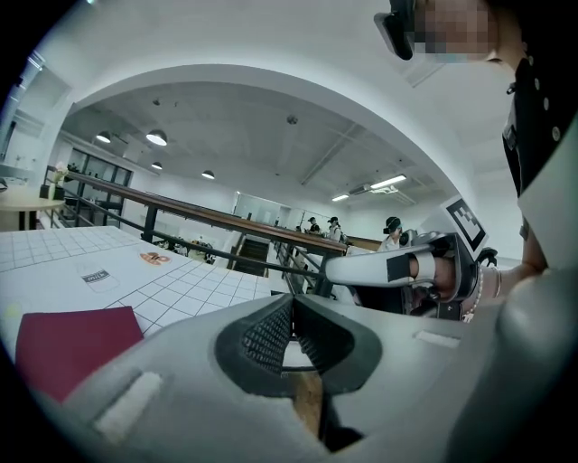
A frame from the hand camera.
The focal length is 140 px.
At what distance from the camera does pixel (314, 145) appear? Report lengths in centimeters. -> 339.4 cm.
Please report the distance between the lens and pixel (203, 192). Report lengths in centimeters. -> 508.3 cm.
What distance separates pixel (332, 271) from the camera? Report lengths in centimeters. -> 11.6 cm.
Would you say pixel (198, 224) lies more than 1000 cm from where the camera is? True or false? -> False.
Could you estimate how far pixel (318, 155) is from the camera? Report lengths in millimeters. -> 3880 mm.
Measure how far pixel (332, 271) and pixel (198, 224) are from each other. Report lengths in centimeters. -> 604.7 cm.
